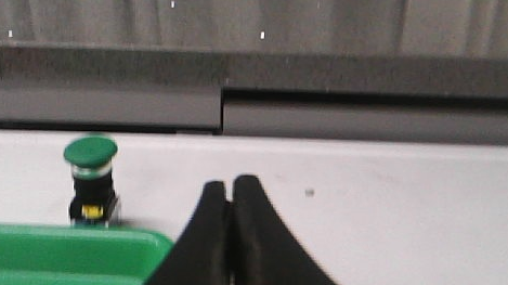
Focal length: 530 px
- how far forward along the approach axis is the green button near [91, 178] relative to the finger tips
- 23.1 cm
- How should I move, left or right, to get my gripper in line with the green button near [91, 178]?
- Left
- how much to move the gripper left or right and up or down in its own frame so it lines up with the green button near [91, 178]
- Left: 10.1 cm; down: 13.2 cm
